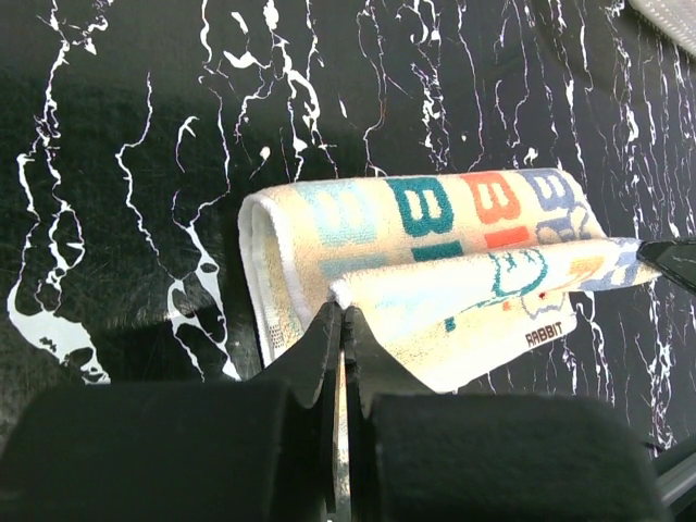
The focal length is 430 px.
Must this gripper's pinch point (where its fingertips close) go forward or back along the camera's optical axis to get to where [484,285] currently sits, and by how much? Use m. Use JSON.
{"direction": "forward", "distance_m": 0.030}

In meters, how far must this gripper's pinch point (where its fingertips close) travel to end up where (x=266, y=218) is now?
0.063

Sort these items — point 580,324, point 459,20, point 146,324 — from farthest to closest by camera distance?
1. point 580,324
2. point 459,20
3. point 146,324

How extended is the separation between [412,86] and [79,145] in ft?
0.651

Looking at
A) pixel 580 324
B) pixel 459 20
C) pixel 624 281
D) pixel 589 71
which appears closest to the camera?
pixel 624 281

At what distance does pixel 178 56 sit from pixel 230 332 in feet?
0.429

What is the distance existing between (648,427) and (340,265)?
41.3cm

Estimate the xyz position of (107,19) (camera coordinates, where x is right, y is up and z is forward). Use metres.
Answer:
(-0.104, 0.106, 0.180)

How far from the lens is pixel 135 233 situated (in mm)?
179

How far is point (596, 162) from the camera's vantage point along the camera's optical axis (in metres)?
0.408

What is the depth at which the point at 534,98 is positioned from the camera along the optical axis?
1.175ft

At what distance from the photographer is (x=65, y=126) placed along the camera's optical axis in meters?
0.168

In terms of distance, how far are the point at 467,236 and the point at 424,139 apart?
0.264 ft

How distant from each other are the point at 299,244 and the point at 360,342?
78 millimetres

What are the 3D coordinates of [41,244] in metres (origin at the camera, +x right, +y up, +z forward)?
(-0.118, 0.008, 0.160)

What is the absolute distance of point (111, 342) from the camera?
6.70 inches

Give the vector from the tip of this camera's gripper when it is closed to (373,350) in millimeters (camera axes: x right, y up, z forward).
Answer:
(8, -1, -47)

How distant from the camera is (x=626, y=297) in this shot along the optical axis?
41.6cm

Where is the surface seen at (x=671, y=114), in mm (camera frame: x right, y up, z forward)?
(407, 190, 530)

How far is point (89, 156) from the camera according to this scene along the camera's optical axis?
172mm

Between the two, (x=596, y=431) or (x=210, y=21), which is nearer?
(x=596, y=431)

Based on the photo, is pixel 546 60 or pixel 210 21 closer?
pixel 210 21

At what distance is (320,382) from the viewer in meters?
0.083

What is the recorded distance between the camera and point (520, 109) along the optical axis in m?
0.345

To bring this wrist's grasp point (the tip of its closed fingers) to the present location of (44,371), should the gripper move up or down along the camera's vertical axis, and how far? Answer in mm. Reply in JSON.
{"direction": "down", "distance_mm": 21}

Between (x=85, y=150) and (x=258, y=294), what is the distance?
93 mm

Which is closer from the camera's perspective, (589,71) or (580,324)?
(580,324)
